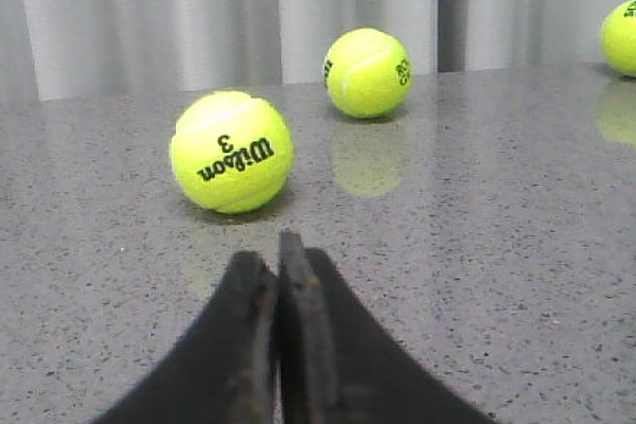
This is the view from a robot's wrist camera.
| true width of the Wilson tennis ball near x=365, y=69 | 0.065 metres |
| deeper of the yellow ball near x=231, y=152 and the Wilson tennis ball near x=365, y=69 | the Wilson tennis ball |
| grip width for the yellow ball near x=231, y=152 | 0.066 metres |
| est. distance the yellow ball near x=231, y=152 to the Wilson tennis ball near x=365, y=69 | 0.184 metres |
